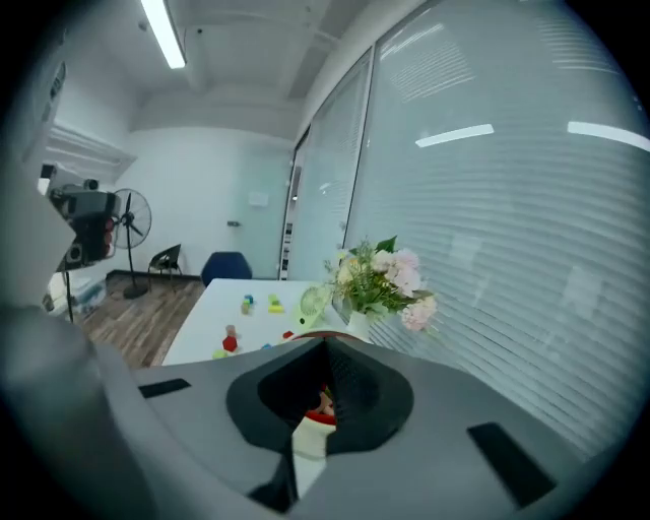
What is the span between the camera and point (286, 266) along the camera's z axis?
9.087ft

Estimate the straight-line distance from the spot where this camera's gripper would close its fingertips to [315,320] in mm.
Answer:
442

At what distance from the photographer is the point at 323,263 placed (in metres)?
0.900

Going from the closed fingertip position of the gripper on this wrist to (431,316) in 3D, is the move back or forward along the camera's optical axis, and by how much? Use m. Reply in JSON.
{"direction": "forward", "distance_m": 0.111}

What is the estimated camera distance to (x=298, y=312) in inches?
22.78

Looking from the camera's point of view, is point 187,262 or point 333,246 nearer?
point 333,246

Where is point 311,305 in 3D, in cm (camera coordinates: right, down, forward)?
(-5.5, 16.5, 56.1)

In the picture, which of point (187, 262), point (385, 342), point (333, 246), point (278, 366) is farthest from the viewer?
point (187, 262)

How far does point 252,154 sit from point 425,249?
9.165 feet

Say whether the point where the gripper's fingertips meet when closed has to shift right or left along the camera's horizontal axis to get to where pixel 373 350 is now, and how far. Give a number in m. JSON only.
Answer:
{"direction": "right", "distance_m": 0.035}

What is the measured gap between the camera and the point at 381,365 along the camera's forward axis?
0.065 meters

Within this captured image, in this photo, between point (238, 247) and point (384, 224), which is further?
point (238, 247)

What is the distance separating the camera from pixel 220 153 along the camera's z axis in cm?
185.1

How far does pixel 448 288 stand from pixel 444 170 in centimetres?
28.9

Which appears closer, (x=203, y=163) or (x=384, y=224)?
(x=384, y=224)

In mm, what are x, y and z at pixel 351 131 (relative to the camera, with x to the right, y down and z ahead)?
(139, -699, 678)

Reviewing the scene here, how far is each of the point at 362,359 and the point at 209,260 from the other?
1.528 m

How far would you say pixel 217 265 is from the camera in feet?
3.908

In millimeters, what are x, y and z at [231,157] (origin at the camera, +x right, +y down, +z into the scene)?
(-1504, -1638, 1936)

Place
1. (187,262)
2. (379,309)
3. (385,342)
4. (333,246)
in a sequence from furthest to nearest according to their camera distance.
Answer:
(187,262), (333,246), (385,342), (379,309)

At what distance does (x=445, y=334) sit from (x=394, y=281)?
20.9 cm

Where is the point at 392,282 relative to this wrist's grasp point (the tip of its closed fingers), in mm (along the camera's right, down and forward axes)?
(122, -15, 146)

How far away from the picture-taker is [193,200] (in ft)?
6.180

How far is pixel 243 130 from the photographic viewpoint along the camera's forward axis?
1.867m

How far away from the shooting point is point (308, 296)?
1.951ft

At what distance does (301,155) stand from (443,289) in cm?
276.4

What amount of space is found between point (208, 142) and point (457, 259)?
3.194 meters
